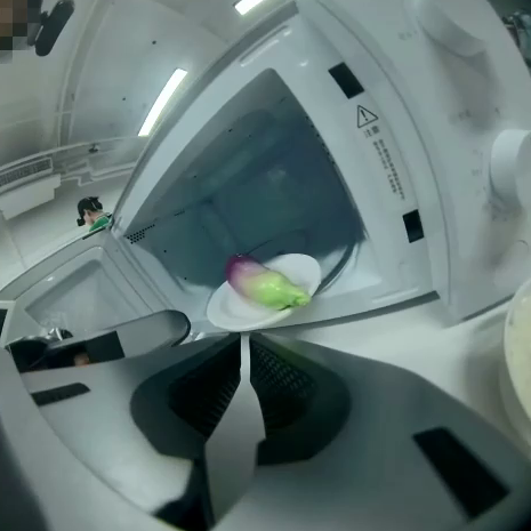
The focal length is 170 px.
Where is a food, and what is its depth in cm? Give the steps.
Location: (258, 283)
Edge pixels: (257, 303), (274, 271)
Size in the image = sqrt((274 - 257)^2 + (303 - 271)^2) = 36 px
True size ≈ 2.7 cm
Depth = focal length * true size / size in the image = 170 * 2.7 / 36 = 12.8 cm
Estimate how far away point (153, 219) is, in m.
0.273
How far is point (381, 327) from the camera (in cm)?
12.5
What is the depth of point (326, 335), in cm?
16.0
